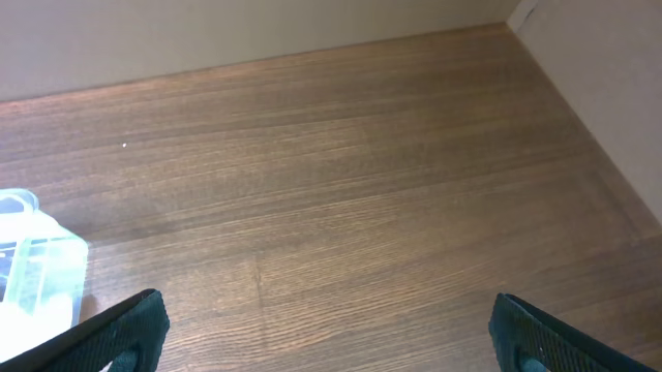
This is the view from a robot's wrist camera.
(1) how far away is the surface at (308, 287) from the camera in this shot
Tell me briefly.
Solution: About 13.7 inches.
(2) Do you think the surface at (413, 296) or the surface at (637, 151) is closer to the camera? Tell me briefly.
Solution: The surface at (413, 296), it seems.
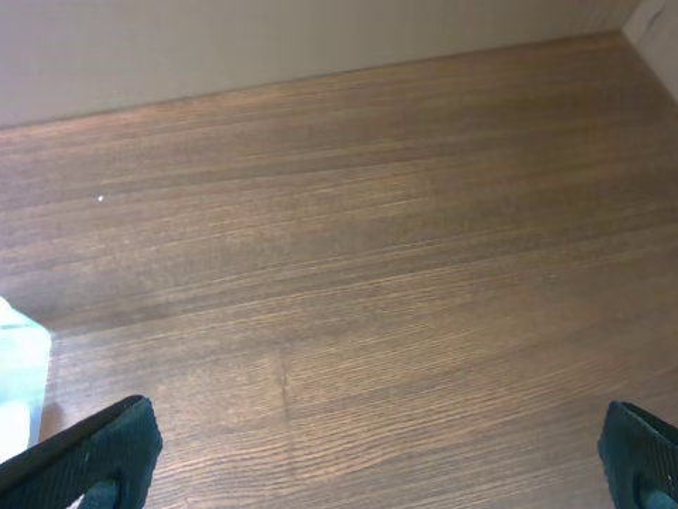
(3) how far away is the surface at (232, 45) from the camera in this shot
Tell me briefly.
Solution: About 17.4 inches.
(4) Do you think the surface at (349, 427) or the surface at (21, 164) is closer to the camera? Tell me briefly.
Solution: The surface at (349, 427), it seems.
